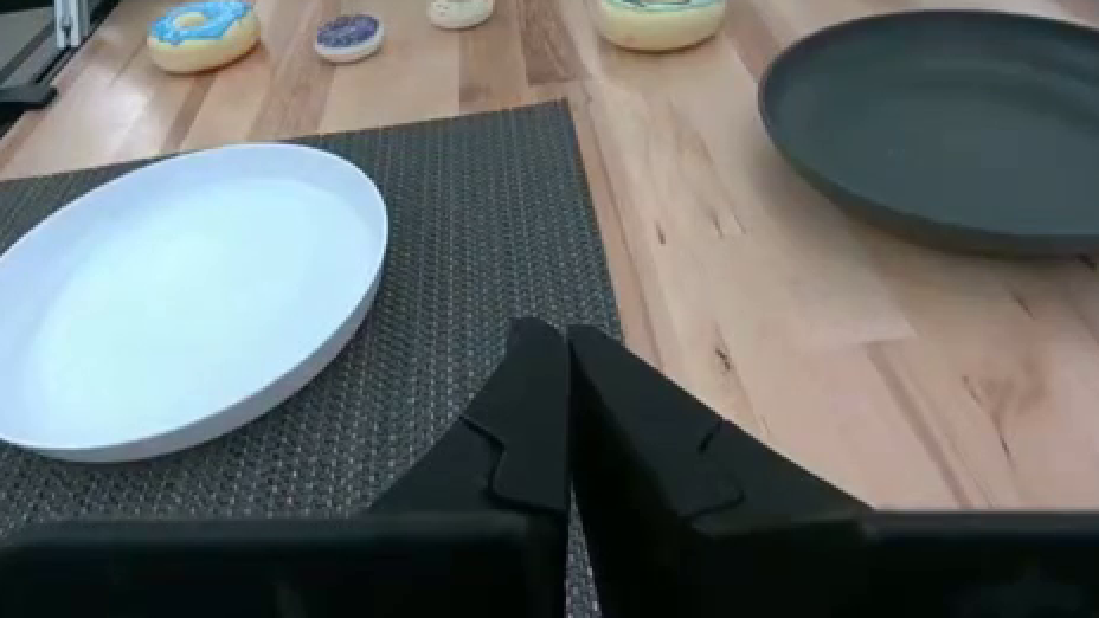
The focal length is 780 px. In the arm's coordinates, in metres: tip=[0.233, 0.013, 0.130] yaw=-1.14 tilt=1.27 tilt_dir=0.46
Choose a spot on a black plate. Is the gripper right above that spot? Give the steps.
Black plate: at (1005, 133)
Where the gripper would land: below the picture
Offset right in the picture ≈ 0.223 m
Offset up in the picture ≈ 0.241 m
Picture right, in the arm's axes = (cos(yaw), sin(yaw)) = (cos(-1.14), sin(-1.14)) = (0.418, -0.909)
Picture up, in the arm's axes = (-sin(yaw), cos(yaw)) = (0.909, 0.418)
Move = offset right · picture right + offset up · picture up = 0.223 · (0.418, -0.909) + 0.241 · (0.909, 0.418) = (0.312, -0.102) m
New position = tip + move = (0.233, 0.013) + (0.312, -0.102) = (0.545, -0.089) m
Length of the move = √(0.312² + (-0.102)²) = 0.328 m
Lined up (within 0.02 m)? 0.328 ≥ 0.02, so no
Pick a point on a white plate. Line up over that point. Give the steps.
White plate: at (174, 299)
Where the gripper would land: below the picture
Offset right in the picture ≈ -0.174 m
Offset up in the picture ≈ 0.184 m
Picture right, in the arm's axes = (cos(yaw), sin(yaw)) = (cos(-1.14), sin(-1.14)) = (0.418, -0.909)
Picture up, in the arm's axes = (-sin(yaw), cos(yaw)) = (0.909, 0.418)
Move = offset right · picture right + offset up · picture up = -0.174 · (0.418, -0.909) + 0.184 · (0.909, 0.418) = (0.095, 0.235) m
New position = tip + move = (0.233, 0.013) + (0.095, 0.235) = (0.328, 0.248) m
Length of the move = √(0.095² + 0.235²) = 0.253 m
Lined up before the move (within 0.02 m)? 0.253 ≥ 0.02, so no
